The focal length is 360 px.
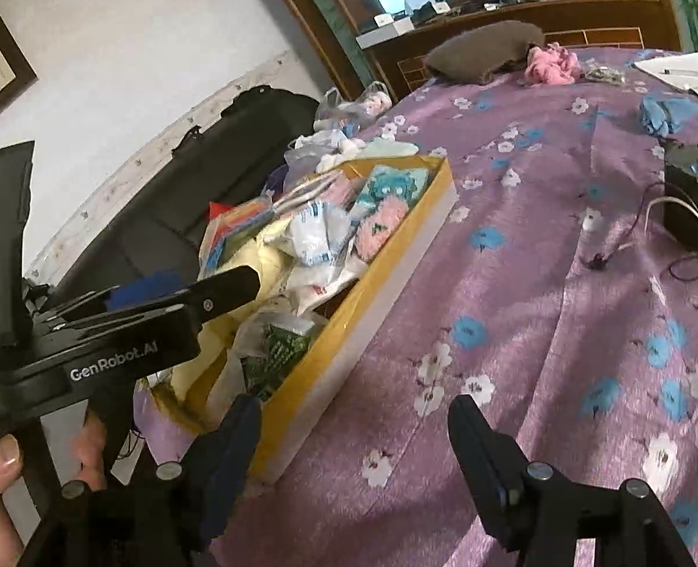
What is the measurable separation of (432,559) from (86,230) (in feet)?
4.594

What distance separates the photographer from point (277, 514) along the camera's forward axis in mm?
170

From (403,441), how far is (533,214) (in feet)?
0.631

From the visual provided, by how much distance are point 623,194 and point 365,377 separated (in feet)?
0.785

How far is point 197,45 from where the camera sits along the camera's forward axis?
1221 mm

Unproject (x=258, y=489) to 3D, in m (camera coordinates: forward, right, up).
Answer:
(0.184, -0.055, -0.122)

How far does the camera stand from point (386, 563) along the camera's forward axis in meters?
0.125

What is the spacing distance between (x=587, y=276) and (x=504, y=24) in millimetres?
569

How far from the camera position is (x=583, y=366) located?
15.0 cm

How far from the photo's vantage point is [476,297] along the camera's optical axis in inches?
8.56

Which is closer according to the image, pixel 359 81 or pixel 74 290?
pixel 74 290

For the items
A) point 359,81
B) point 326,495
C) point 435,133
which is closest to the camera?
point 326,495

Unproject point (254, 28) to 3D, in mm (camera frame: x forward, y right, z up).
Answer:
(1387, -460, 1258)

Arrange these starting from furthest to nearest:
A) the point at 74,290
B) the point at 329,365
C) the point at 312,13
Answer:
the point at 312,13 > the point at 74,290 > the point at 329,365

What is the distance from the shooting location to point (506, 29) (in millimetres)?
476

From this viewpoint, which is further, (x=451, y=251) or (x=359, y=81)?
(x=359, y=81)

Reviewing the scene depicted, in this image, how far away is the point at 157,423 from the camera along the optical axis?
270mm

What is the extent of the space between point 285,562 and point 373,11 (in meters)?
1.720

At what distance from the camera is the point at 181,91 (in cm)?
122.3

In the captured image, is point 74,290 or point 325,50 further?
point 325,50

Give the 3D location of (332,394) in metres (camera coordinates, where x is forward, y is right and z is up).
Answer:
(0.211, -0.010, -0.067)

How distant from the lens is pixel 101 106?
1.007m

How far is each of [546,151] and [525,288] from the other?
181mm
